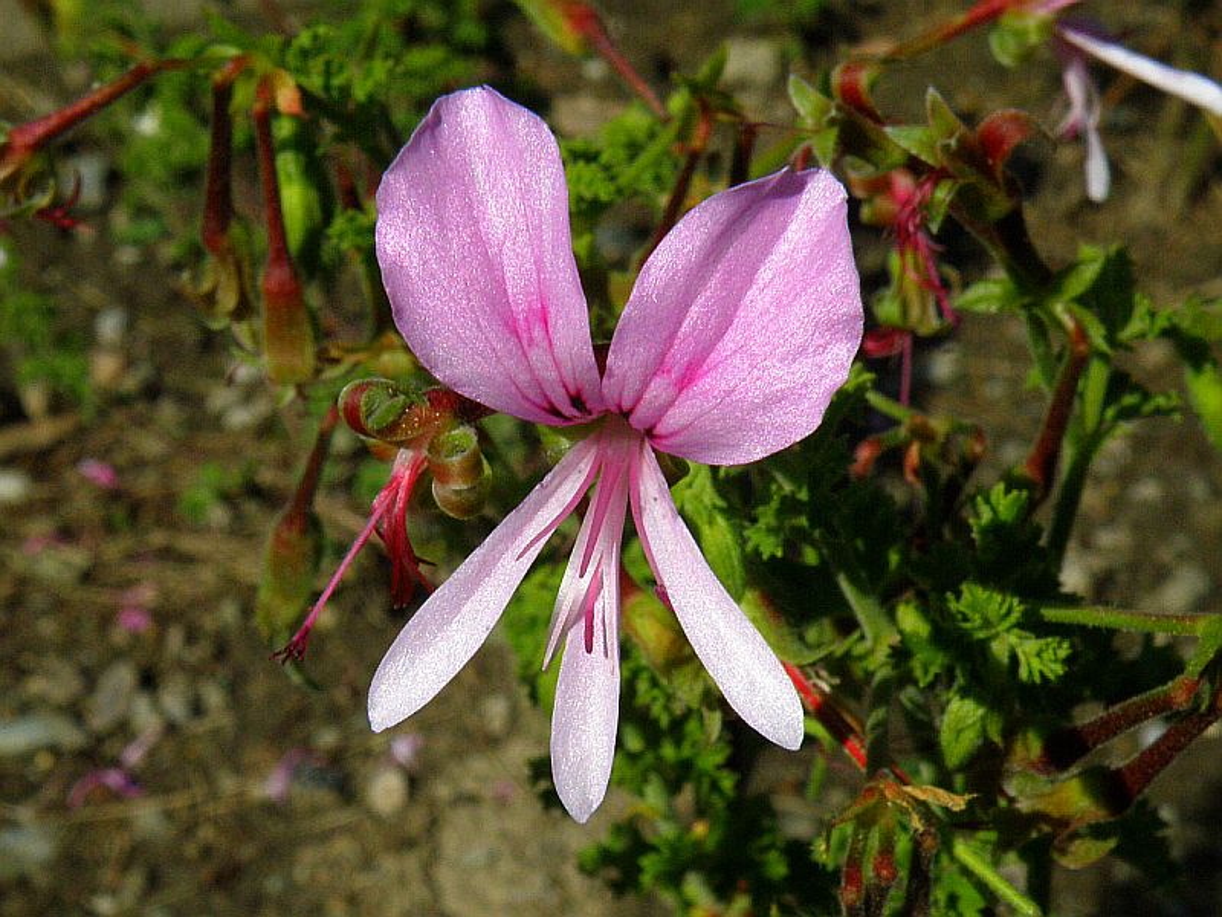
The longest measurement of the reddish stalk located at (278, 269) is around 1.9 cm.
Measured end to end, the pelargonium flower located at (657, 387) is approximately 3.5 cm.
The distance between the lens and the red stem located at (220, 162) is 12.7 cm.
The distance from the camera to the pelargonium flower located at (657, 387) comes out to 10.5 cm.
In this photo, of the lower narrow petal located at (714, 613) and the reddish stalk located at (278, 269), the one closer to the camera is the lower narrow petal.
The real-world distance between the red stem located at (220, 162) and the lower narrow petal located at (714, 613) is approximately 4.5 cm.
